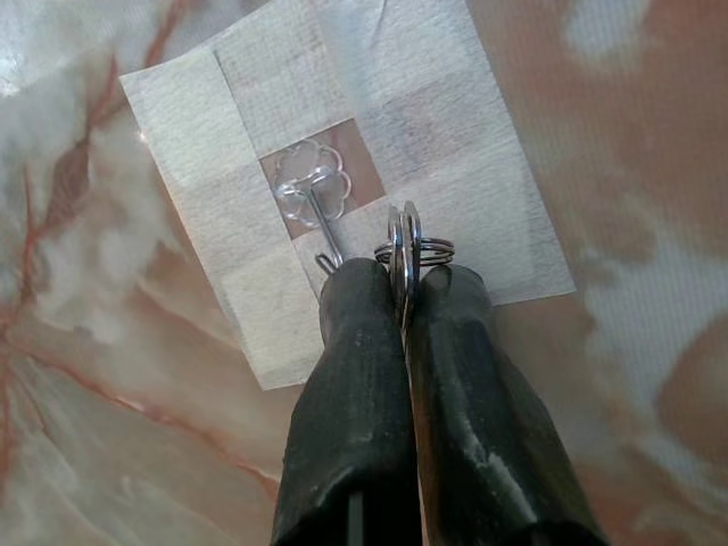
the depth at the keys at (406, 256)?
11.0 centimeters.
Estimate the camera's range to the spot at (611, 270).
10.6 centimeters.
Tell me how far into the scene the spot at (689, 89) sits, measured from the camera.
9.1 centimeters.
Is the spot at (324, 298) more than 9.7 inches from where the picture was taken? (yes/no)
No.
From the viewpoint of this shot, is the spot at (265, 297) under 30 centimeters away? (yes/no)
Yes.
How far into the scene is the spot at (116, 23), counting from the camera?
12.8 centimeters.
